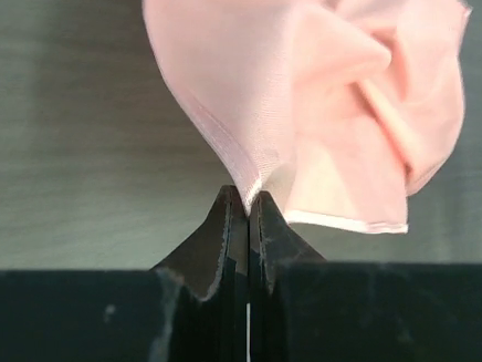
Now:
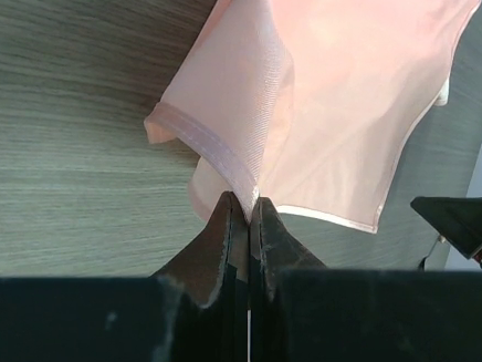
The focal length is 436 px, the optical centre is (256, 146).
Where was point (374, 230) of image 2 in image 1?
hidden
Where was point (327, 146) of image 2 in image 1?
hidden
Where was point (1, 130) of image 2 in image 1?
out of view
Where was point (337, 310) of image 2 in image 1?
on the gripper
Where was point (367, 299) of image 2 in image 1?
on the gripper
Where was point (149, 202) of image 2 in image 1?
out of view
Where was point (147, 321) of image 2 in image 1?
on the gripper
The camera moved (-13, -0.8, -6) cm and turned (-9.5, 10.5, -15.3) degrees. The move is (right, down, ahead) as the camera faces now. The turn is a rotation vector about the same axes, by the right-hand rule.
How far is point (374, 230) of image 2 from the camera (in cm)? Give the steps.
In image 1: hidden, so can't triangulate
Depth ≈ 51.6 cm
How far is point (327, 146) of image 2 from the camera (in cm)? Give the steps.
In image 1: hidden, so can't triangulate
Depth ≈ 39.1 cm
